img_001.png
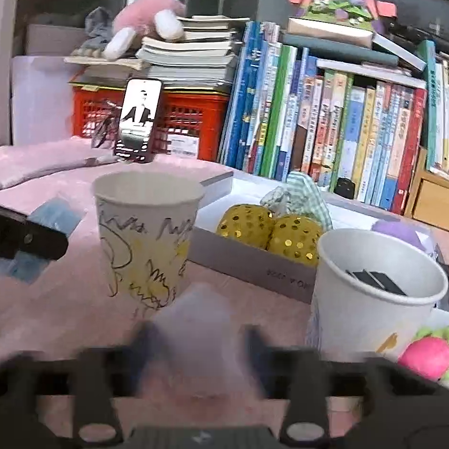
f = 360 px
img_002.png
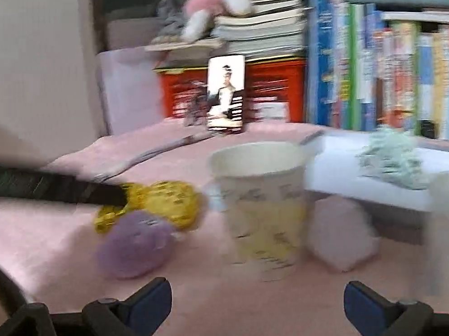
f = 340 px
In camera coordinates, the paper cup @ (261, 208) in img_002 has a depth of 214 mm.
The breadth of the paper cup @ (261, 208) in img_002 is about 58 mm.
